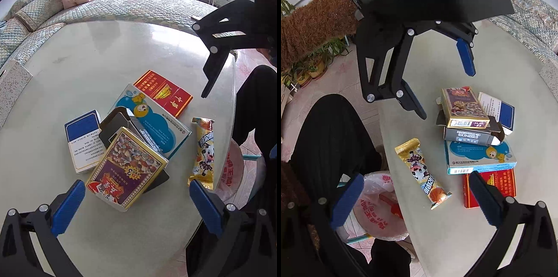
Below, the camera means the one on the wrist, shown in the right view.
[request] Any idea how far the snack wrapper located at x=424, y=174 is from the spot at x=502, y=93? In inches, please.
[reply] Somewhere around 10.2 inches.
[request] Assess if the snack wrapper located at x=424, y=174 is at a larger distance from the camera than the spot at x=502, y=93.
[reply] no
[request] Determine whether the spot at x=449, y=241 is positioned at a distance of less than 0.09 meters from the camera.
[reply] no
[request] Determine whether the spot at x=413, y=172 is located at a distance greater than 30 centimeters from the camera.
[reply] no
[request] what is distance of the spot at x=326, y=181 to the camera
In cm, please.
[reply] Somewhere near 34.7 centimeters.
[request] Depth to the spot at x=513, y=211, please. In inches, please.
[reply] Around 2.1 inches.
